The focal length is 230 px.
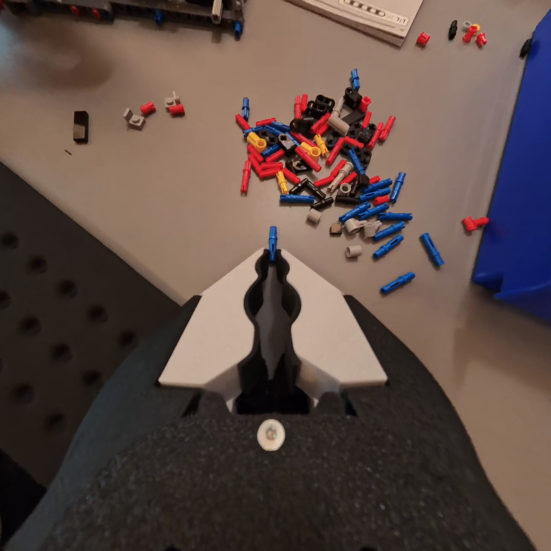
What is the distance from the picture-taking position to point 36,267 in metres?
0.123

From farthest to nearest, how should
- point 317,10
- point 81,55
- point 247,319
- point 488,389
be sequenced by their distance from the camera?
point 317,10
point 81,55
point 488,389
point 247,319

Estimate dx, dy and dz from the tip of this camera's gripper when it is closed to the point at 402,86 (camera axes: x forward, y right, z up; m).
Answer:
(0.040, 0.106, 0.142)

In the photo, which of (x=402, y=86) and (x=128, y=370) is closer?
(x=128, y=370)

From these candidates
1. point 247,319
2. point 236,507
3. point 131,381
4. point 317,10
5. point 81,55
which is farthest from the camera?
point 317,10

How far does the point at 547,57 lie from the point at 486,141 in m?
0.071

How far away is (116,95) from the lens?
0.174 meters

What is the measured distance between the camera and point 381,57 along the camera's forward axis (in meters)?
0.198

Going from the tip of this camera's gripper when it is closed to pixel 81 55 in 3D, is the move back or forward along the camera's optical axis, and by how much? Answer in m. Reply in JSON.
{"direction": "forward", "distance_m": 0.028}

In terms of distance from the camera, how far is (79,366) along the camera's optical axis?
11.5 centimetres

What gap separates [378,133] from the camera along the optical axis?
174 mm

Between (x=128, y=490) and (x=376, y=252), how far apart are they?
15.6 centimetres

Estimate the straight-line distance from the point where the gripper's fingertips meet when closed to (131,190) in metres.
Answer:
0.108

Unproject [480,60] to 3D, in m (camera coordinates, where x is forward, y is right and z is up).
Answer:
(0.203, 0.179, 0.188)

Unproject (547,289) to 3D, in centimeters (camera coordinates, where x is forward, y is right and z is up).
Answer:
(10.4, 12.3, -0.6)

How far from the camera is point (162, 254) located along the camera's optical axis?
15.1 cm

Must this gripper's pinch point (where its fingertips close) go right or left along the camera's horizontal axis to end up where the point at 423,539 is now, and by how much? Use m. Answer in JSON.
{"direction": "right", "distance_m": 0.025}

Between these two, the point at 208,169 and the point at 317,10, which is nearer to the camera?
the point at 208,169

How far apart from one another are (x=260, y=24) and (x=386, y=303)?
0.829 ft

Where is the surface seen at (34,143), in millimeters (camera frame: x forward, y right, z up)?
(162, -169, 92)

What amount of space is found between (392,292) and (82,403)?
183 millimetres

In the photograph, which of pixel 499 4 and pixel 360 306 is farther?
pixel 499 4

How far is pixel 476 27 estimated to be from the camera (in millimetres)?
201

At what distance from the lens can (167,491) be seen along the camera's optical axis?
0.042 m

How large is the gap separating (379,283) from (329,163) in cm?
9.3

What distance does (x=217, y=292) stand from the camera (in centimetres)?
9.7

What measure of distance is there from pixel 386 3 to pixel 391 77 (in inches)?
3.11
